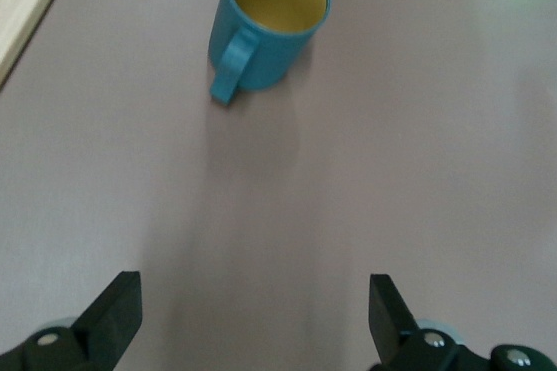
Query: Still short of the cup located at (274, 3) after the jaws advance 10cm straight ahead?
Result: Yes
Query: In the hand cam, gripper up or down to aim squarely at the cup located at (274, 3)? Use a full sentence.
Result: To point right at the cup located at (274, 3), the image-frame shift for the gripper is up.
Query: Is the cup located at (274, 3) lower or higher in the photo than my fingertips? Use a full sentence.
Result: In the photo, the cup located at (274, 3) appears higher than the fingertips.
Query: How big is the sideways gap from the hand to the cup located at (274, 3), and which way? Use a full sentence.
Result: Measured sideways from the fingers, the position of the cup located at (274, 3) is 0.4cm to the right.
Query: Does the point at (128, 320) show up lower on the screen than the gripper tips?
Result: Yes.
